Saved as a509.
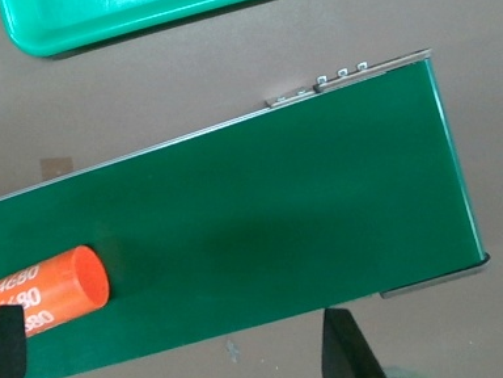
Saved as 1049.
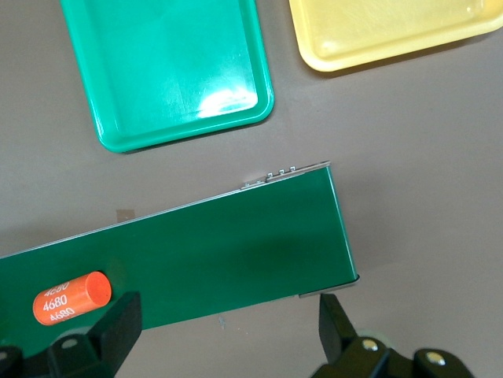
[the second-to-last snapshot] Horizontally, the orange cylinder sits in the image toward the left.
